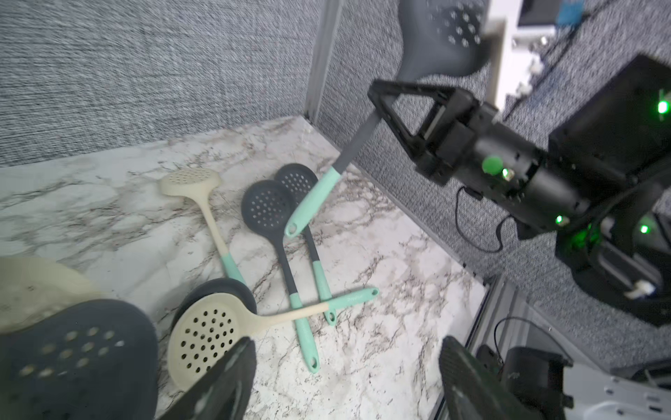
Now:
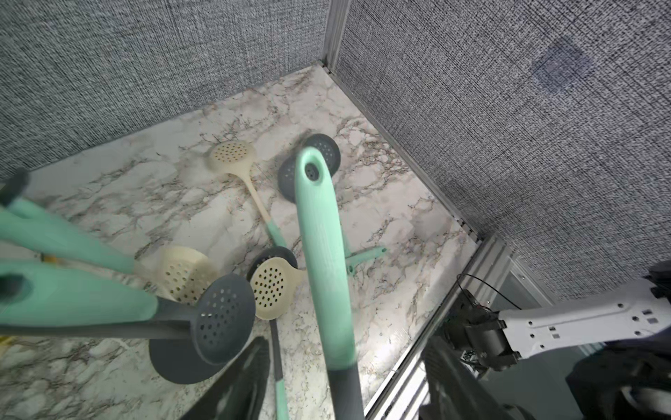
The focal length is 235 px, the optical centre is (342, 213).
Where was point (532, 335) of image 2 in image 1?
[609, 390]
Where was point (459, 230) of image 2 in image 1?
[461, 271]
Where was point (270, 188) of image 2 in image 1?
[234, 218]
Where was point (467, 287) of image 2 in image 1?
[485, 342]
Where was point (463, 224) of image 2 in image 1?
[465, 265]
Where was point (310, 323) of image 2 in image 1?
[270, 401]
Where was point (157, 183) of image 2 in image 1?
[85, 207]
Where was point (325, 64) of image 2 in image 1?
[307, 117]
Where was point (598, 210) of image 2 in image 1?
hidden
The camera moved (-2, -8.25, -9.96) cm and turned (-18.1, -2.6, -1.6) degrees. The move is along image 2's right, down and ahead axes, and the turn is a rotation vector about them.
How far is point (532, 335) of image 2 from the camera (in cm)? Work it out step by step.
Same point in image 1: (609, 390)
Lens distortion: small, but non-square pixels can throw off triangulation
Depth by eye ≈ 37.4 cm
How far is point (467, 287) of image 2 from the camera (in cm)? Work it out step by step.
Same point in image 1: (485, 342)
Lens distortion: small, but non-square pixels can throw off triangulation
Depth by eye ≈ 58.5 cm
